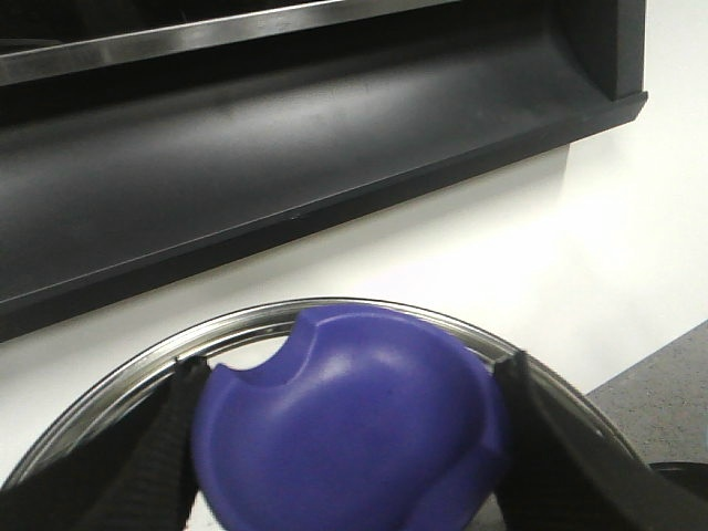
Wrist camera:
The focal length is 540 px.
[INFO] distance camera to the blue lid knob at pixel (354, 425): 10 cm
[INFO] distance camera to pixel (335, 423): 10 cm
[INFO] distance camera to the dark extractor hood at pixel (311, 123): 36 cm
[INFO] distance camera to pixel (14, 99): 29 cm
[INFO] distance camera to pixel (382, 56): 38 cm
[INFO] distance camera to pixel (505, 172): 50 cm
